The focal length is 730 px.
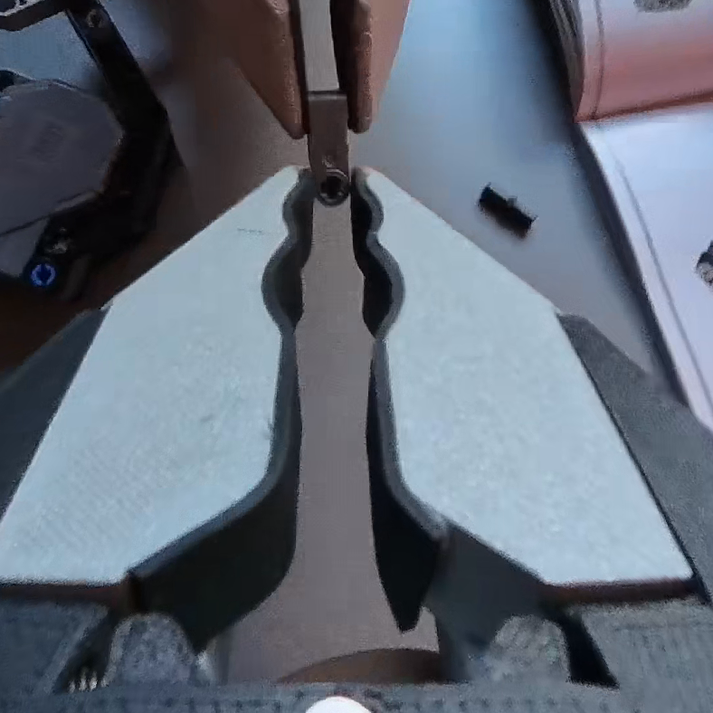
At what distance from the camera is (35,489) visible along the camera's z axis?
0.243ft

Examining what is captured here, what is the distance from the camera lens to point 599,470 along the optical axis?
0.078 m

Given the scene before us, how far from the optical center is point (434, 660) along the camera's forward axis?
17.4 centimetres

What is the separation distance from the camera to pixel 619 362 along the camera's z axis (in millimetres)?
91

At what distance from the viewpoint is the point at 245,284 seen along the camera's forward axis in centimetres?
10.0
